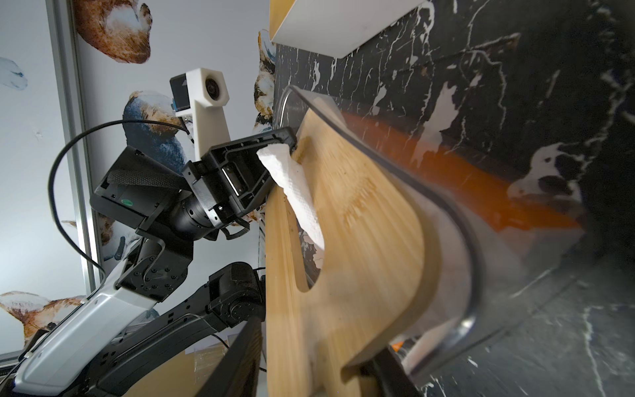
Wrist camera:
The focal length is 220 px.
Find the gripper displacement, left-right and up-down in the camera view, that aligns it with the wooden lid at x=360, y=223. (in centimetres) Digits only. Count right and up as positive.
[+2.0, +4.2]
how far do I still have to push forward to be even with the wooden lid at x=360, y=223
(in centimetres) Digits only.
1.2
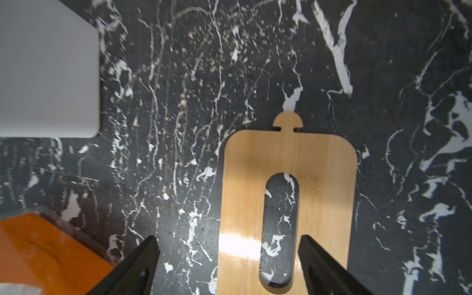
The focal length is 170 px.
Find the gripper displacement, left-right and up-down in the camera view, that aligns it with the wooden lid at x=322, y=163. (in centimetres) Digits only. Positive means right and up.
[+7.9, +1.5]
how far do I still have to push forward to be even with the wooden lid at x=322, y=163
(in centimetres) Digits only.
6.0
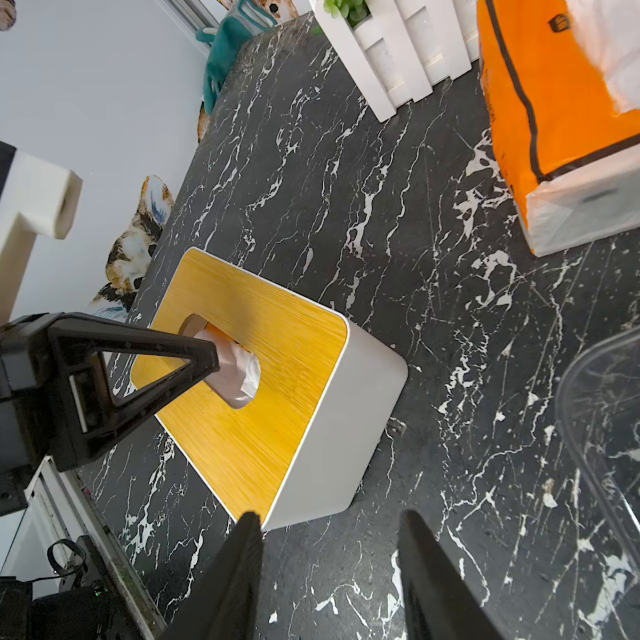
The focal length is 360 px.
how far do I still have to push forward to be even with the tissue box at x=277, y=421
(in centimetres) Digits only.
10.2
